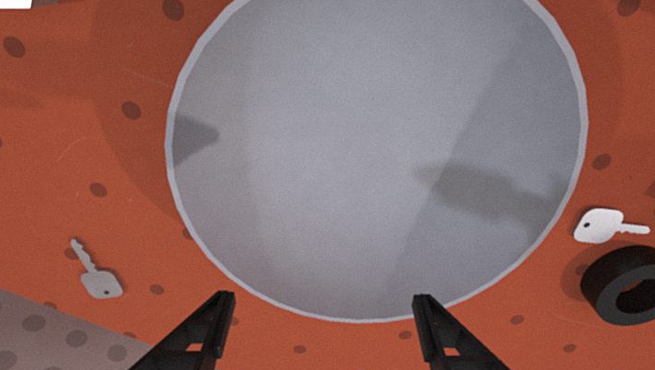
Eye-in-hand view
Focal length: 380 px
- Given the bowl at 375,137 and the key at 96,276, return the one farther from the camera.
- The key
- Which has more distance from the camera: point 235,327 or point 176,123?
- Point 235,327
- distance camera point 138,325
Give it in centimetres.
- 29.2 cm
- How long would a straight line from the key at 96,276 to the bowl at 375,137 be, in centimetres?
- 21.1 cm
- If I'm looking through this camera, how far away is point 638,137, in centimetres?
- 21.7 cm
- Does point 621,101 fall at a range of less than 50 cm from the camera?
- Yes
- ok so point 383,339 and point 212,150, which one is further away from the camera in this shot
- Point 383,339
